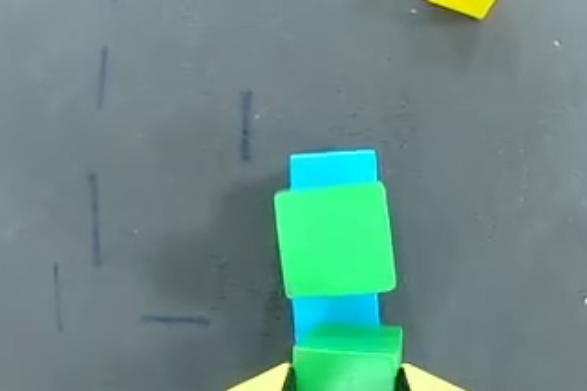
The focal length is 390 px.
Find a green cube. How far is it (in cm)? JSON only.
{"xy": [333, 229], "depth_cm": 10.2}
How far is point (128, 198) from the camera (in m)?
0.16
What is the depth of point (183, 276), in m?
0.16
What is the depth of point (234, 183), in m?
0.16
